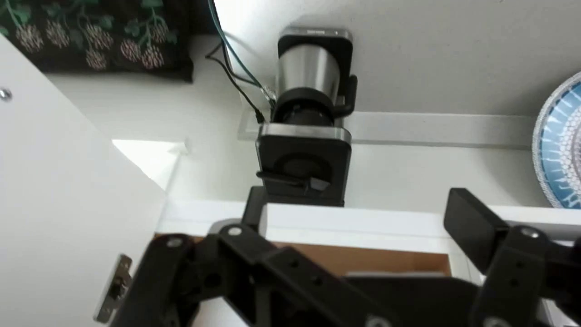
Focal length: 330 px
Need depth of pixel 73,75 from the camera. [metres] Approx. 1.173 meters
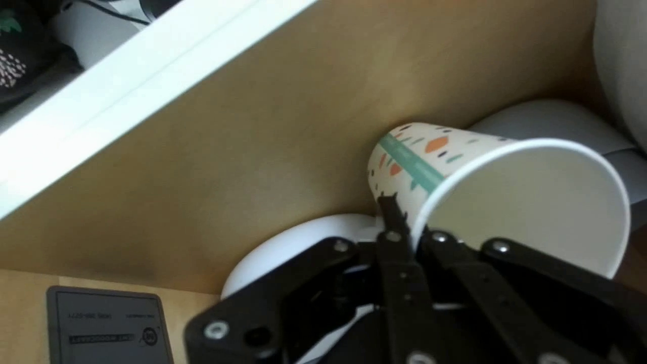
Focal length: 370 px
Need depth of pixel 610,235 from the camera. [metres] Approx. 0.177 meters
